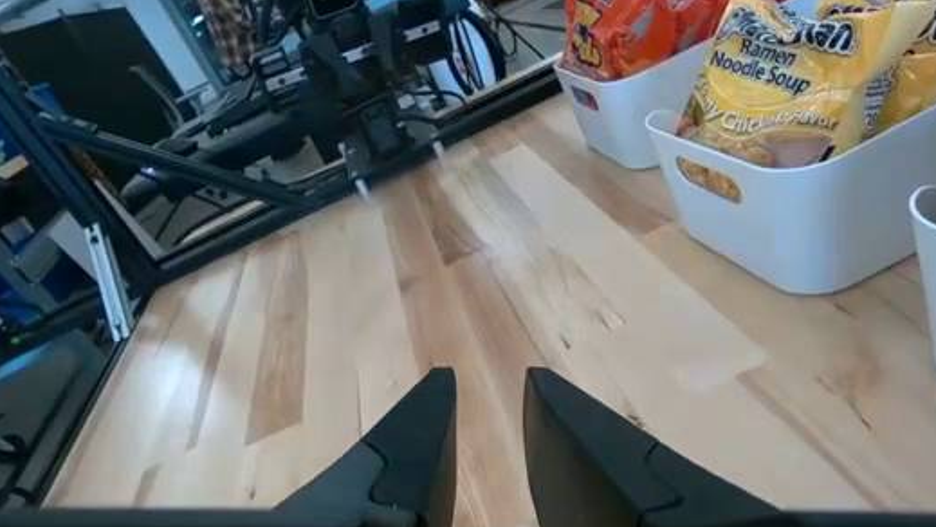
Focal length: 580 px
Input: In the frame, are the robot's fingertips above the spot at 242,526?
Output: yes
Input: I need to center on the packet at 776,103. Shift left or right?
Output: right
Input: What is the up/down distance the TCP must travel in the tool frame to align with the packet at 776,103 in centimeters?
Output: up by 4.3
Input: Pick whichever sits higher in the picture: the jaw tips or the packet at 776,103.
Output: the packet at 776,103
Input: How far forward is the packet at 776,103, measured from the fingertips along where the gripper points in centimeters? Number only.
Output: 20.3
